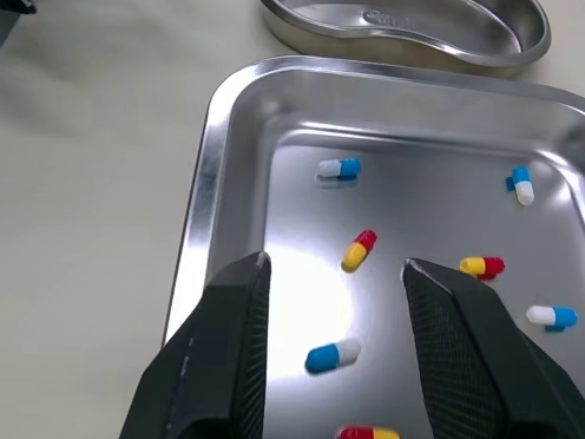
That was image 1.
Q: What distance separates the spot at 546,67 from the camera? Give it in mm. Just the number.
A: 293
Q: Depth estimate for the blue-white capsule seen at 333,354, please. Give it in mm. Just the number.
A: 172
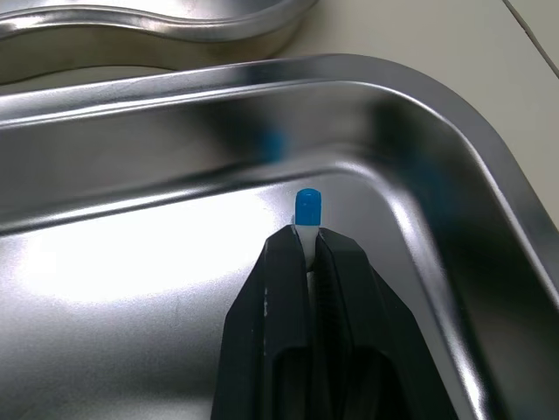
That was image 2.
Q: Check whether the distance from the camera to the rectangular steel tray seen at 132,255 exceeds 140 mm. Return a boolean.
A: False
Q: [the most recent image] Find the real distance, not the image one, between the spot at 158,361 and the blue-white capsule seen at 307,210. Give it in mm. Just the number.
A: 58
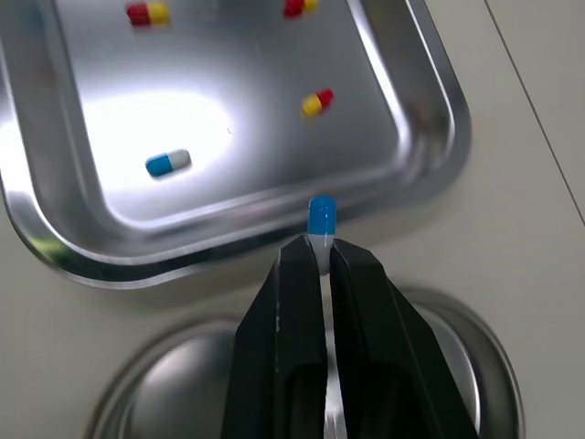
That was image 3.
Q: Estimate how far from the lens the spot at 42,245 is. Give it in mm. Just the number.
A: 130
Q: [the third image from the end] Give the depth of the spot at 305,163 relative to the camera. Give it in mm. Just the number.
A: 227
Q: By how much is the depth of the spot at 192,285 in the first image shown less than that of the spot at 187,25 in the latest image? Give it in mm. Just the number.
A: 33
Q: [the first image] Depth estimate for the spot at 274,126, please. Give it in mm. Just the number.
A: 225
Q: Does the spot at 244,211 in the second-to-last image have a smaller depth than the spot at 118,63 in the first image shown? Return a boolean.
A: True
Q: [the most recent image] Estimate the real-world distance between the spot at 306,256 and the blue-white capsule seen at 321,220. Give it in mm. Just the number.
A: 20
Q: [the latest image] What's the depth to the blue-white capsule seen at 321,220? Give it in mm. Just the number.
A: 102
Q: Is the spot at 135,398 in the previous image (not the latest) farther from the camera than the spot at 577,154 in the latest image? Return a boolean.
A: False
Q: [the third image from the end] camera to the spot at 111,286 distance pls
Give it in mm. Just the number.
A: 180
